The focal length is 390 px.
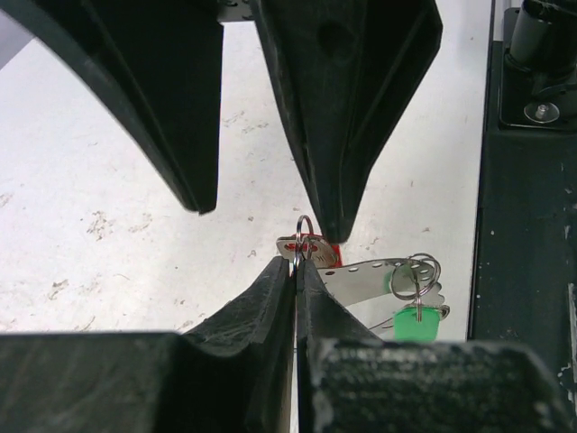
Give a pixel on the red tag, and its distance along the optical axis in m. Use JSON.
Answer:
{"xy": [331, 255], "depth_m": 0.158}

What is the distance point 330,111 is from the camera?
0.098m

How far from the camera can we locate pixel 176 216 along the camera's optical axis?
0.385m

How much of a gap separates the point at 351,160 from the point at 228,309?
5.8cm

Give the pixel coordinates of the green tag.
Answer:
[419, 320]

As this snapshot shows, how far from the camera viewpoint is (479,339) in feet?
0.870

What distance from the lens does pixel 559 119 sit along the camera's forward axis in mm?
349

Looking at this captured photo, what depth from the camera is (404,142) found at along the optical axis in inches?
14.92

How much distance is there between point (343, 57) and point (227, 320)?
64 mm

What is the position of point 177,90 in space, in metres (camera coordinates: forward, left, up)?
(0.142, 0.040, 0.045)

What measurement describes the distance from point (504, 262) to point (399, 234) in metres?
0.082

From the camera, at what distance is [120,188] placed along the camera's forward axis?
42.3cm

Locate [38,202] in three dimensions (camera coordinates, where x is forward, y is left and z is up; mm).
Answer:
(436, 272, 15)

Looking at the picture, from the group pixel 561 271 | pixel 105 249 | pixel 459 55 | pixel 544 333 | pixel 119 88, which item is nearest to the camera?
pixel 119 88

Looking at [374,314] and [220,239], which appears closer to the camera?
[374,314]

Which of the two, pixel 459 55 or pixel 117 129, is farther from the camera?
pixel 117 129

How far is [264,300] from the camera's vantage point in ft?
0.324

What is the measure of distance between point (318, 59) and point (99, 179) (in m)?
0.410

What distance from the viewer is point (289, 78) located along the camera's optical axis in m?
0.096
